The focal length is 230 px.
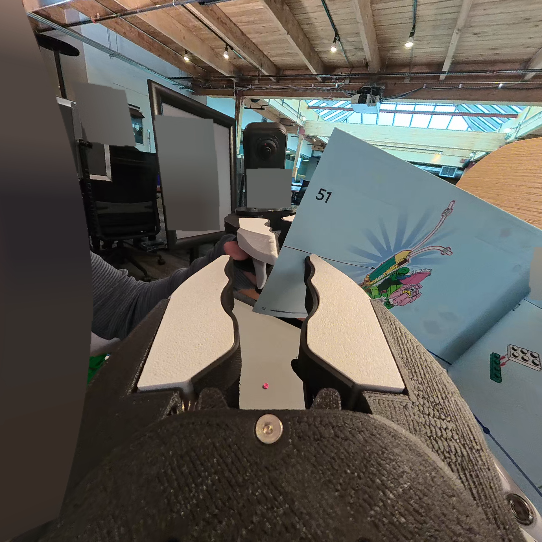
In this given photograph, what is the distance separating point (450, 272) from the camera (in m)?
0.155

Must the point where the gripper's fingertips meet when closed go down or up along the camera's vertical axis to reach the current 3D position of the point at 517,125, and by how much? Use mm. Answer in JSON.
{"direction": "up", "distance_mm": 3051}

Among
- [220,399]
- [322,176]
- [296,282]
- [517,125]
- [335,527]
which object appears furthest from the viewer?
[517,125]

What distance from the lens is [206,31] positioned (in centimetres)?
441.2

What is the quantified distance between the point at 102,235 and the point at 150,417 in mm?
2005

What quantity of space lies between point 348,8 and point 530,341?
5204 mm

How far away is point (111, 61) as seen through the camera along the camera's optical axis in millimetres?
4829

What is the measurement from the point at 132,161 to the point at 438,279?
77.85 inches

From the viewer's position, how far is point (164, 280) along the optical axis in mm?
352

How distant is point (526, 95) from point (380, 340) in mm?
6647

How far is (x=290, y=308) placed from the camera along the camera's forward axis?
0.499 feet

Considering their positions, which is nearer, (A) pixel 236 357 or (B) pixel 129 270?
(A) pixel 236 357

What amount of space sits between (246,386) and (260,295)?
0.861ft

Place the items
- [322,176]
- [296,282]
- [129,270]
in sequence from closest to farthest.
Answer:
[322,176] → [296,282] → [129,270]

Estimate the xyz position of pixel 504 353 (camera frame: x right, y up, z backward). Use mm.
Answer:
(153, -54, -148)

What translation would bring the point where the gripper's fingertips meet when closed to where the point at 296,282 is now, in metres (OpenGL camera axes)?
(0.015, -0.017, 0.002)

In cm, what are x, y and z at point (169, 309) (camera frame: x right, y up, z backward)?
(-3.8, -1.4, -8.4)

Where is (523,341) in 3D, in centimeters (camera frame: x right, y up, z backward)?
(15.9, -4.5, -14.3)

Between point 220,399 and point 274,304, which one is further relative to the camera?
point 274,304

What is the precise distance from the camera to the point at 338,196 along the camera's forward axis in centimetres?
11.6

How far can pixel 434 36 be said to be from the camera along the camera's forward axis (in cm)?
365.2

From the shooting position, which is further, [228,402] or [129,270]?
[129,270]

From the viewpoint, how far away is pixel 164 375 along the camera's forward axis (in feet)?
0.207

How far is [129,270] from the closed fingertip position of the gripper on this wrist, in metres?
2.278

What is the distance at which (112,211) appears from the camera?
165.2 centimetres

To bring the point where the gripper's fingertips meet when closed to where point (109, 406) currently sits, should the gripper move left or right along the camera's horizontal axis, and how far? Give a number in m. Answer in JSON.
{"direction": "left", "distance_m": 0.040}

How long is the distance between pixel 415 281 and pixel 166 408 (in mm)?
163
